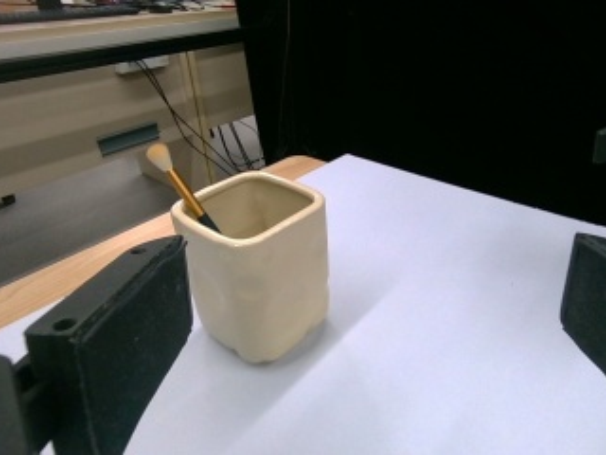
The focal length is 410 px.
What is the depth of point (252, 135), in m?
1.921
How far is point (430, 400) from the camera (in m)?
0.263
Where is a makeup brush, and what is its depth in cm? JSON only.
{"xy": [156, 150], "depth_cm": 25.1}
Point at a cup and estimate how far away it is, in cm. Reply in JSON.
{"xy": [256, 262], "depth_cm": 23.6}
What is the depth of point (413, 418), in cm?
25.3
